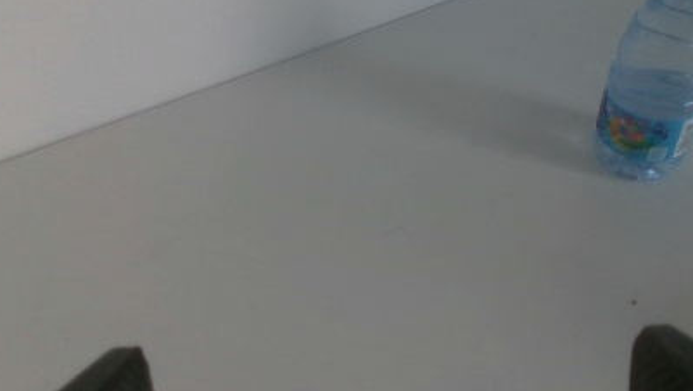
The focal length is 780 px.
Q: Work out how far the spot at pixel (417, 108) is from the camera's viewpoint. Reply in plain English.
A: Roughly 62.5 centimetres.
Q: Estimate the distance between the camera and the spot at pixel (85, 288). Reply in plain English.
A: The spot at pixel (85, 288) sits about 50.6 centimetres away.
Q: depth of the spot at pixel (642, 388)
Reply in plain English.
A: Close to 11.2 centimetres.
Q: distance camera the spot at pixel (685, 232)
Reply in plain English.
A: Looks like 51.7 centimetres.
